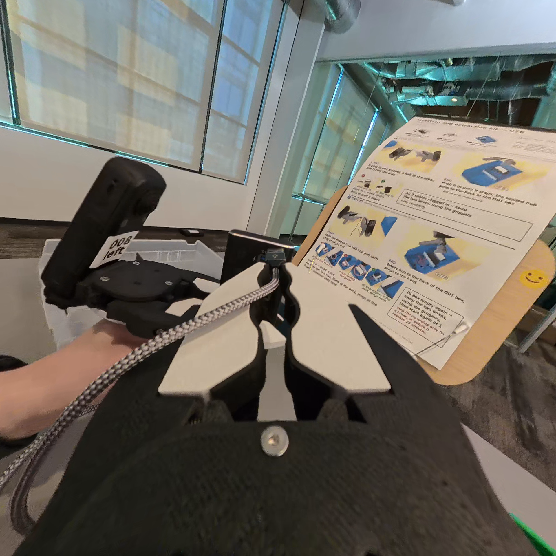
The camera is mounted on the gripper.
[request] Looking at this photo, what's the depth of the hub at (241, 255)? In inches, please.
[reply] 6.9 inches
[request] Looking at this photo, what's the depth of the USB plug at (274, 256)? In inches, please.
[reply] 5.4 inches
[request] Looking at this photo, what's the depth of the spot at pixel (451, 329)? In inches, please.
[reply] 12.8 inches
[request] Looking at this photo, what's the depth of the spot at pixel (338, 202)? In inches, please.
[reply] 18.4 inches
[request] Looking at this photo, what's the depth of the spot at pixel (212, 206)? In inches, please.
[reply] 127.1 inches
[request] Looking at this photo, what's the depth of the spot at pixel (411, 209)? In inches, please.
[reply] 15.3 inches
